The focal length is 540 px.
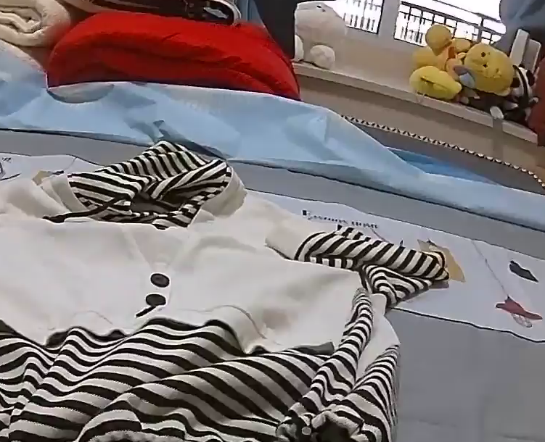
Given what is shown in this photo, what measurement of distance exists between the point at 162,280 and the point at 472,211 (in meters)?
0.767

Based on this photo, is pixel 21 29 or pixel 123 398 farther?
pixel 21 29

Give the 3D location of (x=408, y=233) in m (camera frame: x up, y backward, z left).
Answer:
(-0.015, -0.893, -0.228)

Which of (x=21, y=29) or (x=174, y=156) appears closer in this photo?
(x=174, y=156)

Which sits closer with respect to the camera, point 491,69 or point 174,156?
point 174,156

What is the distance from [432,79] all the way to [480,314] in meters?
1.148

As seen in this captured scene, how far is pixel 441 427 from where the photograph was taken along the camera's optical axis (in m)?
0.453

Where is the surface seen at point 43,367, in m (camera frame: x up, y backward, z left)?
(-0.113, -0.392, 0.181)

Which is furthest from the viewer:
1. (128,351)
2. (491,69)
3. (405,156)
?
(491,69)

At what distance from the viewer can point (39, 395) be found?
0.341 metres

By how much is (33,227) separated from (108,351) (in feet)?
0.888

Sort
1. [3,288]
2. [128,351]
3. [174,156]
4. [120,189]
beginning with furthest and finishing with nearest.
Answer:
1. [174,156]
2. [120,189]
3. [3,288]
4. [128,351]

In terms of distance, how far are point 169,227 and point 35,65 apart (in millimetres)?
787

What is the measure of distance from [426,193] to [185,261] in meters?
0.658

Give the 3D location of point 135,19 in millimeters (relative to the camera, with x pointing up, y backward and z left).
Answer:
(476, -1169, 293)

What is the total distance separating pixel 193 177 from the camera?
2.415ft

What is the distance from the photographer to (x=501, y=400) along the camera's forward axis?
1.678ft

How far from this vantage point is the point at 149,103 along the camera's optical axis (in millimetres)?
1126

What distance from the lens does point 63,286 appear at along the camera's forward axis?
52.5 cm

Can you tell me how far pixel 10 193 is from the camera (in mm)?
676

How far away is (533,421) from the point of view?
1.601ft

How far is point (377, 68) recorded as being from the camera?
175.7 cm

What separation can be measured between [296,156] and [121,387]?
0.781 metres
